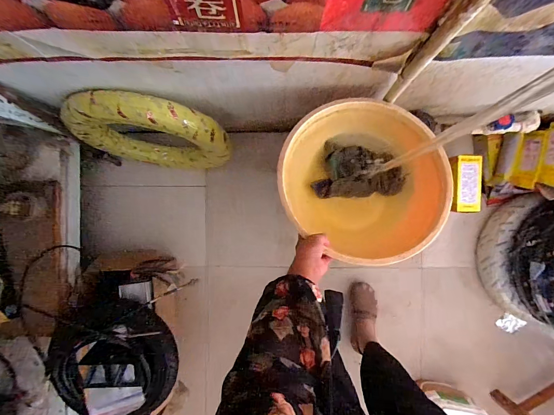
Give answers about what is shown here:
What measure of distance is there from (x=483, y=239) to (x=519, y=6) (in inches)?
35.97

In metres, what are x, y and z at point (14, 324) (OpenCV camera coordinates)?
(-0.793, 0.354, 0.919)

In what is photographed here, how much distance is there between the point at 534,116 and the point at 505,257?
0.476 metres

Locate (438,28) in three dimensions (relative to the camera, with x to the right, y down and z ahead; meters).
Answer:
(0.238, -0.264, 0.449)

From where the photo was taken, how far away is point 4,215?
0.826 metres

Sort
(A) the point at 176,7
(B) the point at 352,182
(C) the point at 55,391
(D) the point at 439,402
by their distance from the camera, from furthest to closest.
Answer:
(D) the point at 439,402 → (C) the point at 55,391 → (B) the point at 352,182 → (A) the point at 176,7

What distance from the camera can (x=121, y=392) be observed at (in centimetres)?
87.8

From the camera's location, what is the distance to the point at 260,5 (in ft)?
1.313

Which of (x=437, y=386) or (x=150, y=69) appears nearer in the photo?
(x=150, y=69)

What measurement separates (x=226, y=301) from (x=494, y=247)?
3.386 feet

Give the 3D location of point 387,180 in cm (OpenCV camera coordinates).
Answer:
(28.2, -6.8, 77.3)

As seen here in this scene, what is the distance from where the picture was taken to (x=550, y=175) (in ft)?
3.005

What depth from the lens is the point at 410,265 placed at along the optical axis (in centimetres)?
114.0

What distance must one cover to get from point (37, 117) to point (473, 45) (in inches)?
40.75

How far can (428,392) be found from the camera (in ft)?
3.434

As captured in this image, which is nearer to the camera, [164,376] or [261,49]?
[261,49]

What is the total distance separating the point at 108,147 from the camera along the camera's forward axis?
39.97 inches

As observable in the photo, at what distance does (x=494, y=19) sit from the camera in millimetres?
441

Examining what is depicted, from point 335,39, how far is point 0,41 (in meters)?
0.549

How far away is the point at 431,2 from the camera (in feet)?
1.320

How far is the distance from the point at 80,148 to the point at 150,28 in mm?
702

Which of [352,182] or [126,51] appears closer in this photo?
[126,51]

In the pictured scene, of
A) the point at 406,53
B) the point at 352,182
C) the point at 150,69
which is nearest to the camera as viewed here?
the point at 406,53
